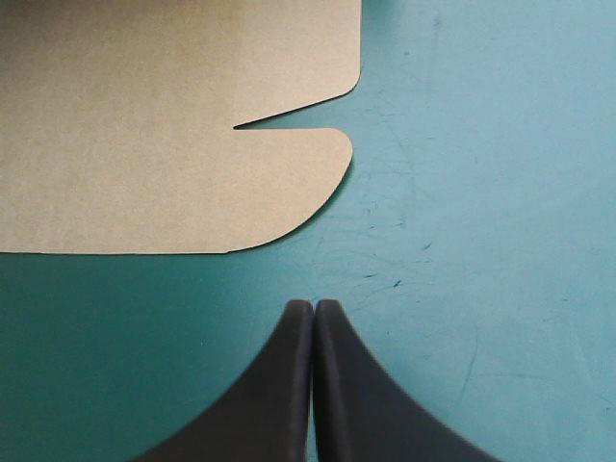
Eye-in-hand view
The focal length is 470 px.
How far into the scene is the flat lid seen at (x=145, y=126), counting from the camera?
~38.3 cm
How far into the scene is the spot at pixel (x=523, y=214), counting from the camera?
~31.9 cm
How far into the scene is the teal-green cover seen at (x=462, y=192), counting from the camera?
~32.9 cm
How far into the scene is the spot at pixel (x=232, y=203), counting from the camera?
~35.0 cm
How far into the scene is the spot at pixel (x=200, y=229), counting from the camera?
~34.7 cm
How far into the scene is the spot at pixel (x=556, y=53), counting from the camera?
~35.2 cm
